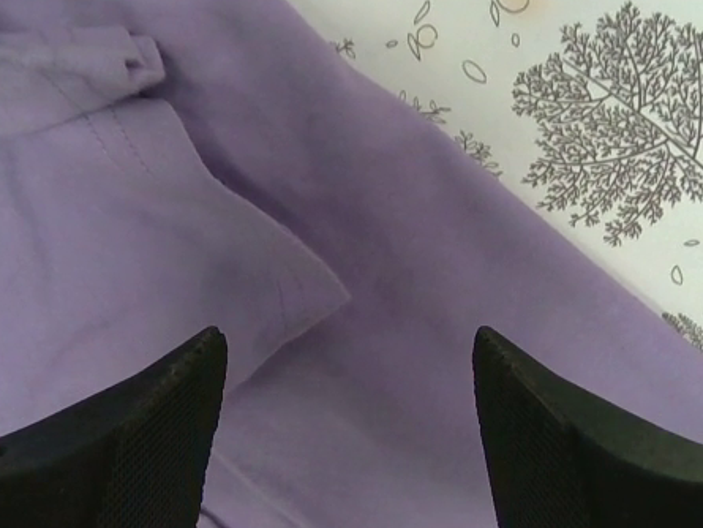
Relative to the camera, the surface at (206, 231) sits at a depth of 163 mm.
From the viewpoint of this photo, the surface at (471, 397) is 180 mm away.
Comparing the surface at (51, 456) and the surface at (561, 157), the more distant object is the surface at (561, 157).
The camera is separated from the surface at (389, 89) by 175 mm.
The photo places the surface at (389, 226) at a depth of 170 mm.
